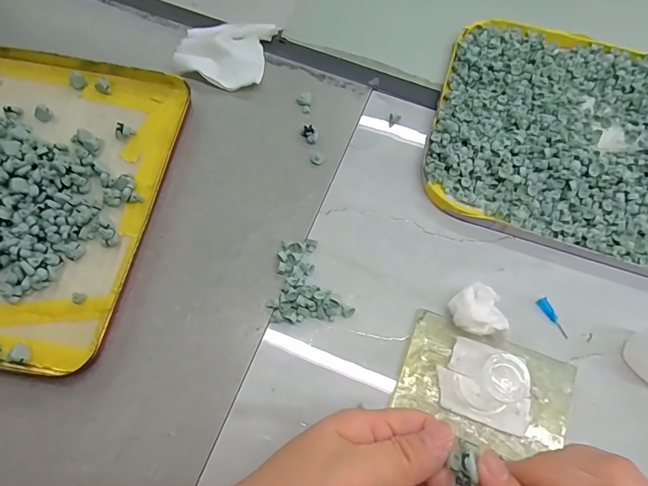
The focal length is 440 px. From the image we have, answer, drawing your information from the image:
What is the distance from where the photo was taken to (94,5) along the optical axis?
1.303 ft

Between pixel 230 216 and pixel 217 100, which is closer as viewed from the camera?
pixel 230 216

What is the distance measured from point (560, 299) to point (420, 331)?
0.340ft

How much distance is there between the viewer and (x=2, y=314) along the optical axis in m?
0.288

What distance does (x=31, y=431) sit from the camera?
0.265m

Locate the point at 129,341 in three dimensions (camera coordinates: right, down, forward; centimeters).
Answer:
(-12.9, 6.5, 28.8)

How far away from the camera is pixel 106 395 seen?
273 millimetres

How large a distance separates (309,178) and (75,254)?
0.174 m

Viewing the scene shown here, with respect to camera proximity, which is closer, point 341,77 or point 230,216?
point 230,216

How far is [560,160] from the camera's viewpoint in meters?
0.327

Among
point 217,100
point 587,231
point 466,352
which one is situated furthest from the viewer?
point 217,100

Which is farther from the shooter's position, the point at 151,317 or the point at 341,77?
the point at 341,77

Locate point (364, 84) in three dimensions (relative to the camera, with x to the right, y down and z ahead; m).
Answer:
(0.035, -0.137, 0.376)

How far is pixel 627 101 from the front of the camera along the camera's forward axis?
36.6 centimetres

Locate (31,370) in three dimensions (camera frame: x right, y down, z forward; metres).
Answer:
(-0.185, 0.081, 0.276)

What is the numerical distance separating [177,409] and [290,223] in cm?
14.5

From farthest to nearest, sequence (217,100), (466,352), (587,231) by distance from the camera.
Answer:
(217,100) → (587,231) → (466,352)

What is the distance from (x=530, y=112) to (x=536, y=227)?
0.100 m

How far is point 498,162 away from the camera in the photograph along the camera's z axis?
333 millimetres

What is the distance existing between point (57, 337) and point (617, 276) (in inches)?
15.06

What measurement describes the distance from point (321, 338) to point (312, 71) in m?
0.230

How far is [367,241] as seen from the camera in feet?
1.056

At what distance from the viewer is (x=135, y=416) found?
0.882 feet
